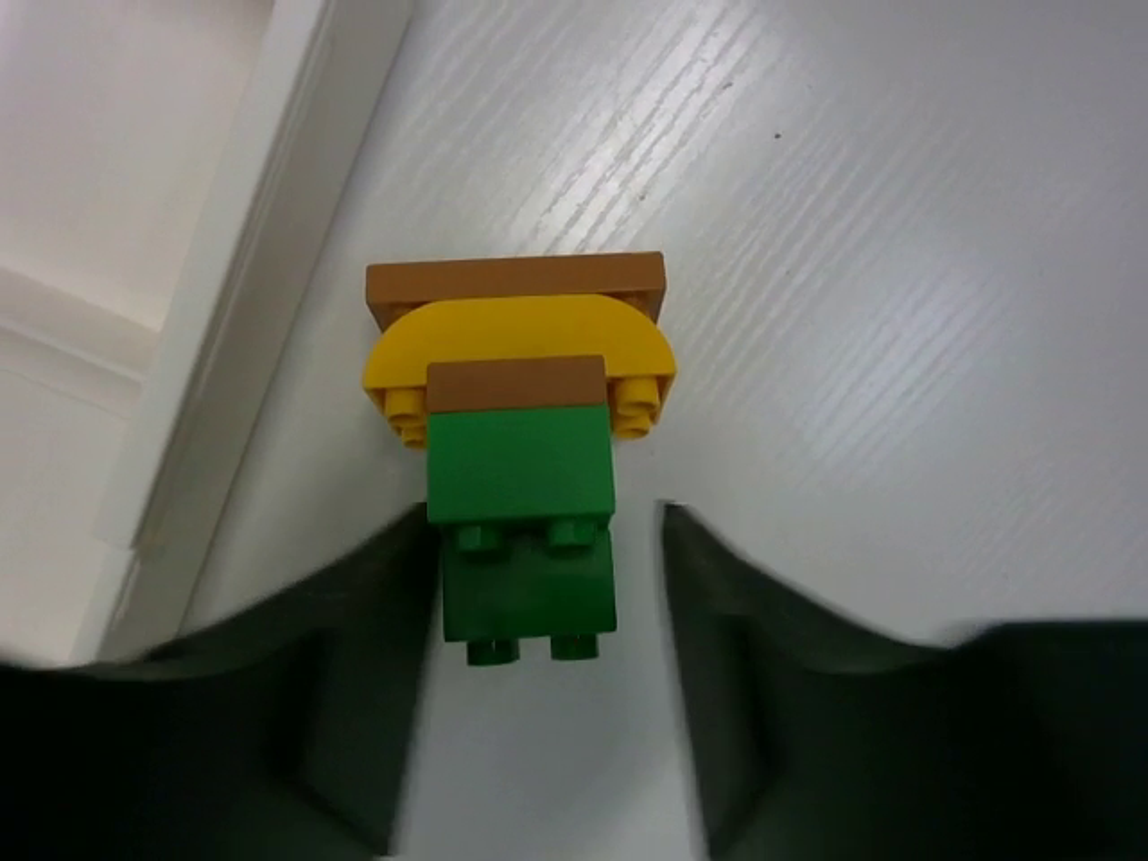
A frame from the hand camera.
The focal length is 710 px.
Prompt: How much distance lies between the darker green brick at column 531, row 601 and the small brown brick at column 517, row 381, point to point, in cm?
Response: 4.0 cm

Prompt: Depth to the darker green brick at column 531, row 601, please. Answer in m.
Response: 0.129 m

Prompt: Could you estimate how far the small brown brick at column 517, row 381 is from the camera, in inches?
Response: 4.9 in

